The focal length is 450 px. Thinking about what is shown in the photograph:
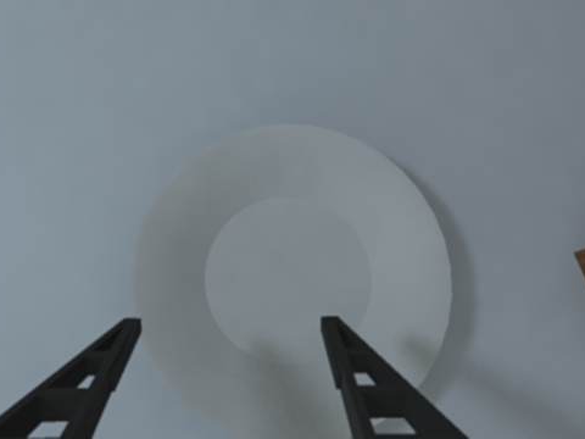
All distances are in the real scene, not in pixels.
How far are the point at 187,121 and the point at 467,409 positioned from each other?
0.199 m

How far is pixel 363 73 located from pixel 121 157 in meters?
0.139

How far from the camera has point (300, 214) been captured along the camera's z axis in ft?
0.753

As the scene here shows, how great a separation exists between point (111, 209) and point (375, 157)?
13.5 cm

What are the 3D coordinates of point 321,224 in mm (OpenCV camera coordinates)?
(14, 3, 229)

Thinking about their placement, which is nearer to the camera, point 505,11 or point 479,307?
point 479,307

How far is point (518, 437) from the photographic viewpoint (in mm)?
219

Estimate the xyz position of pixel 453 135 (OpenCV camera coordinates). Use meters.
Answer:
(0.085, -0.044, 0.248)

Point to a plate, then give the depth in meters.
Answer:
(279, 268), 0.223 meters

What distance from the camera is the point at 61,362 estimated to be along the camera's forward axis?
8.28 inches

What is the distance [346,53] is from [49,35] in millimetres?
166

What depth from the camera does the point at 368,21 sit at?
259 mm

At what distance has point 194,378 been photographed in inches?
7.81

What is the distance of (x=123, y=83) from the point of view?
9.51 inches

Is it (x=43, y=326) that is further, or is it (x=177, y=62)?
(x=177, y=62)

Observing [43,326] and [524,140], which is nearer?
[43,326]

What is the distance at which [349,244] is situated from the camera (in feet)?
0.748

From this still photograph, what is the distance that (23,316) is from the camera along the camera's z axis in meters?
0.213
